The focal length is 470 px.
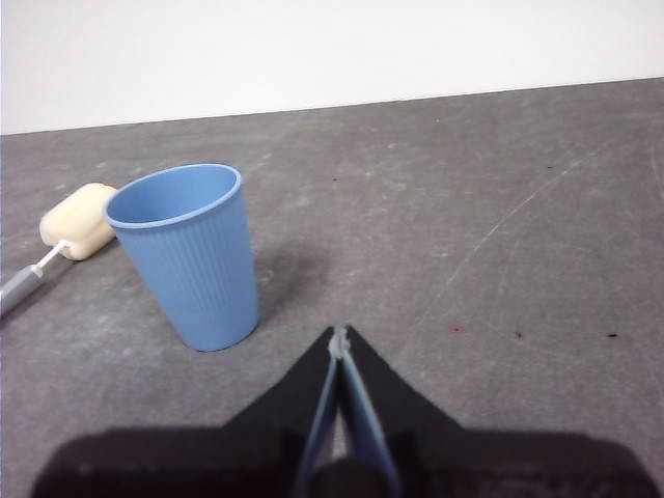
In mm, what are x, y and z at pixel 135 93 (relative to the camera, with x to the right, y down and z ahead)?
(-346, -260, 794)

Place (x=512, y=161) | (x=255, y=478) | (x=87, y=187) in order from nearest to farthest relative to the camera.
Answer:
(x=255, y=478) → (x=87, y=187) → (x=512, y=161)

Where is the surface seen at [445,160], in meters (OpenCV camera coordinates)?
(0.117, -0.097, 0.520)

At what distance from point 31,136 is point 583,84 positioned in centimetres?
93.0

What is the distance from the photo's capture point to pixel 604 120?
1.791 feet

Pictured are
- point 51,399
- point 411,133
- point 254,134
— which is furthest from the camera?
point 254,134

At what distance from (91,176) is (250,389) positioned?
0.486 m

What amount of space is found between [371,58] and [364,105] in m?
0.070

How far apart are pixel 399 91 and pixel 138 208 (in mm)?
522

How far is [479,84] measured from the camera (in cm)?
69.3

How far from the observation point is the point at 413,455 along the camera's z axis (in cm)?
6.0

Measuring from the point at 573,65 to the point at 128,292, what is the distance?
2.093 feet

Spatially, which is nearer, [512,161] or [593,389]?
[593,389]

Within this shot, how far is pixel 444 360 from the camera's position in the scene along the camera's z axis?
28.1 centimetres

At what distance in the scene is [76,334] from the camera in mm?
351

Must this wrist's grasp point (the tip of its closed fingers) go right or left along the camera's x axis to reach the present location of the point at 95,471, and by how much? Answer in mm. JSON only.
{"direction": "left", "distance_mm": 27}

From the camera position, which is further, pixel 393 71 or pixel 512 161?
pixel 393 71

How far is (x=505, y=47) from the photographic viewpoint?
2.154 ft

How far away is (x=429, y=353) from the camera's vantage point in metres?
0.287

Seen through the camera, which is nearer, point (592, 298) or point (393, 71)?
point (592, 298)

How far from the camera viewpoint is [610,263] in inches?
13.09

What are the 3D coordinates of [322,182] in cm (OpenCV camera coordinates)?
(-2.0, -7.3, 52.1)

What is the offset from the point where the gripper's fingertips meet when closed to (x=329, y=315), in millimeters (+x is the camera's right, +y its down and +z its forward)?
(-8, 22, 196)

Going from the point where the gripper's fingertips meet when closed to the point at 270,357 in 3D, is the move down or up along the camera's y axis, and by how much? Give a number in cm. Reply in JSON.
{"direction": "down", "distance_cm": 4.5}

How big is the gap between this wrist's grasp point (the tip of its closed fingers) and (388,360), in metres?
0.162

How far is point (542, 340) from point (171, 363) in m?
0.236

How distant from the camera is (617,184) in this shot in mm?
422
